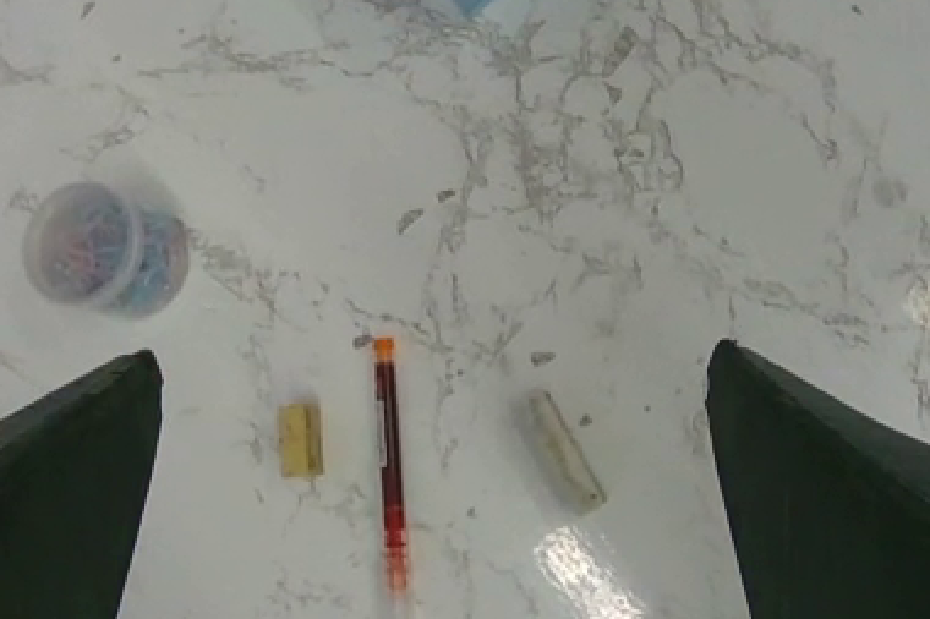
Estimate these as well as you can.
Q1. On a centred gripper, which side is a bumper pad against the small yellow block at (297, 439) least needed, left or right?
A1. Right

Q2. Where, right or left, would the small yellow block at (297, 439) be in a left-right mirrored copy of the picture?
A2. Right

